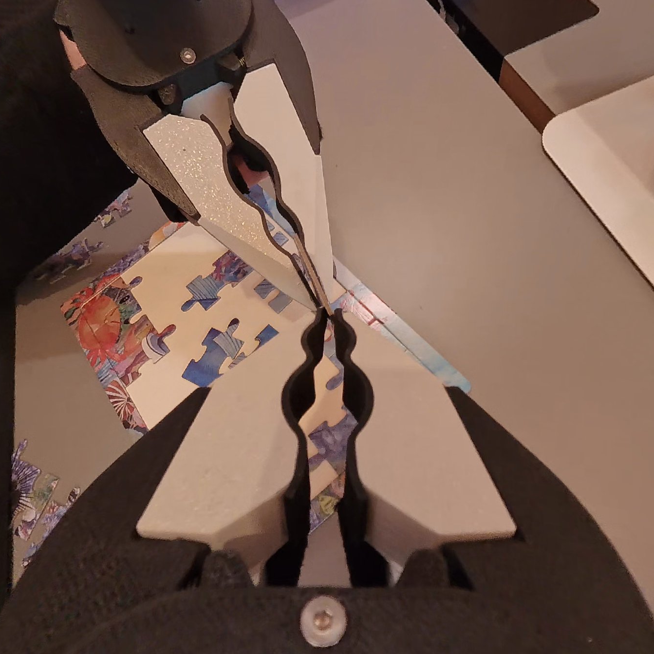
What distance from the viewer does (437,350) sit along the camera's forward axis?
275 millimetres

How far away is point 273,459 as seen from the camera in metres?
0.07

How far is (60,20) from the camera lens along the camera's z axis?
6.44 inches

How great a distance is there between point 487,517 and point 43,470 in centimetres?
35.9

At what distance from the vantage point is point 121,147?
0.551 ft

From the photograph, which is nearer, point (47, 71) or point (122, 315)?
point (47, 71)

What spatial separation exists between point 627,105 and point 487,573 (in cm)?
40.0

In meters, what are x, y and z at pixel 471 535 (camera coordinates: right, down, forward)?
(0.024, 0.034, 0.061)

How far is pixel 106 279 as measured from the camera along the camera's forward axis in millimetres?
374

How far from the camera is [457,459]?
0.07m

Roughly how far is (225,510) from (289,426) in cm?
2.2

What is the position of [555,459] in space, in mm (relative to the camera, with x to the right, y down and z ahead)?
(138, 82, 230)

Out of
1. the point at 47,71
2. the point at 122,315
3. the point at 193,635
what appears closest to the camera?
the point at 193,635

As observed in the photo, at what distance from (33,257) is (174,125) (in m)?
0.27

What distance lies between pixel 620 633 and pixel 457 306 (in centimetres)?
24.9

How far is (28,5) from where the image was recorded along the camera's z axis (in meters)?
0.55

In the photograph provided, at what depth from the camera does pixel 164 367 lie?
32.0 centimetres

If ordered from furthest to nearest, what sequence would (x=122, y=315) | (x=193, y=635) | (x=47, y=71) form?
(x=122, y=315), (x=47, y=71), (x=193, y=635)

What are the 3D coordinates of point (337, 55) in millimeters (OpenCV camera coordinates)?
(12, -282, 433)

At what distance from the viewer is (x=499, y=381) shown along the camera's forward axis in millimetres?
257

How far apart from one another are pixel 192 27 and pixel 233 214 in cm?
7.3

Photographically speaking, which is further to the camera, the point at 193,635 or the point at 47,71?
the point at 47,71
